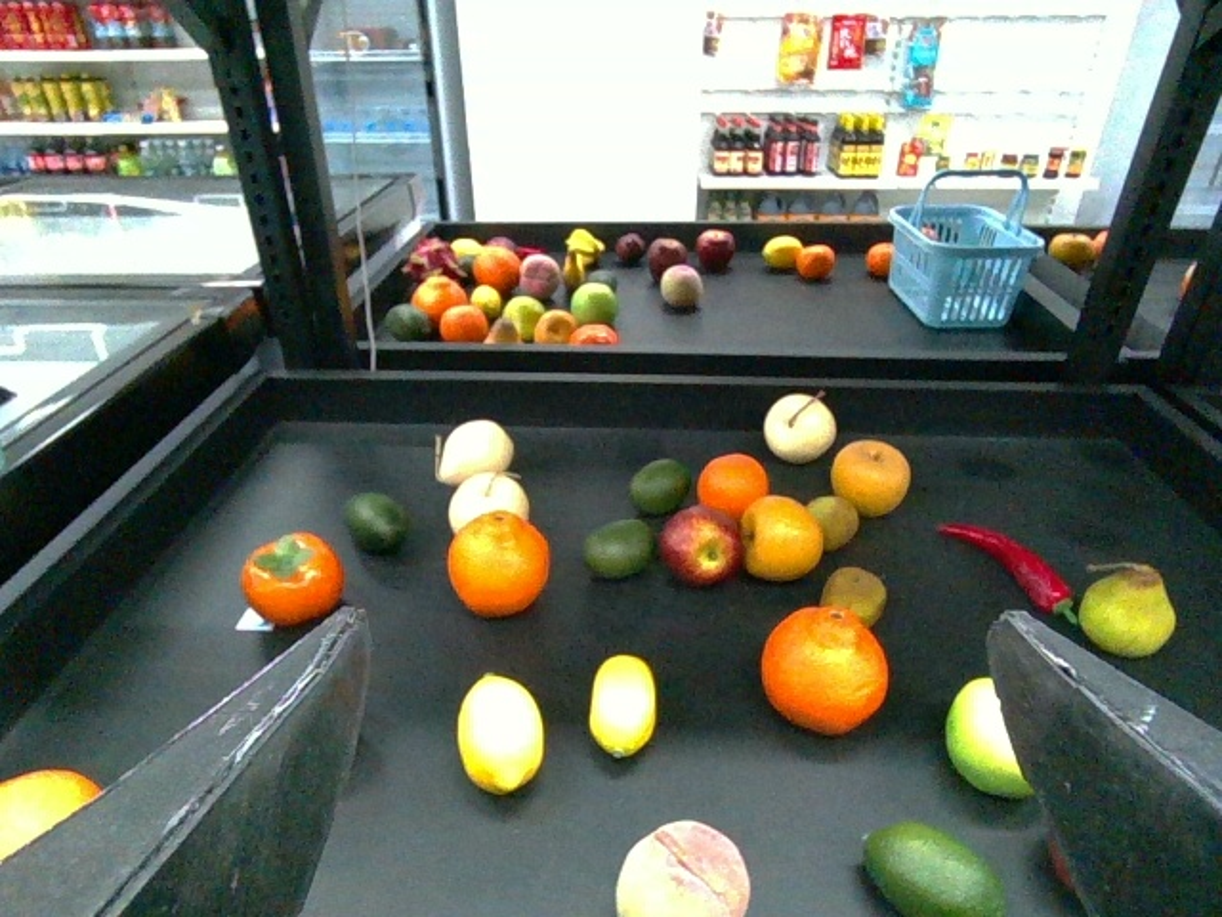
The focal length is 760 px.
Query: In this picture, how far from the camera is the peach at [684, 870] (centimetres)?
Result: 45.7 centimetres
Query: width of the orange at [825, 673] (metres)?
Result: 0.097 metres
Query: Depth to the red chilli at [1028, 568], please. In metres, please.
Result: 0.746 metres
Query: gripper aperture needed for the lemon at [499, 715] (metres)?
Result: 0.064 metres
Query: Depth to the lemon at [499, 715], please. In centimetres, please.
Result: 56.1 centimetres
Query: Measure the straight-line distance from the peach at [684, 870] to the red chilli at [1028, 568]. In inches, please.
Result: 19.3 inches
